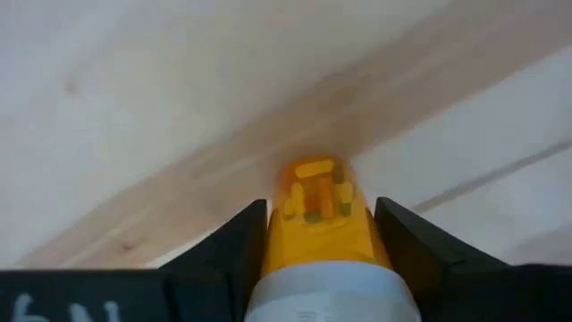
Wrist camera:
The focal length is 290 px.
Question: Should the gripper go up or down in the onboard camera view so it's aimed squarely at the orange medicine bottle at (x=315, y=201)?
Answer: up

Question: How far are the tips of the gripper jaws from the white cap at (x=332, y=293) (m)? A rough figure will do.
Answer: 0.05 meters

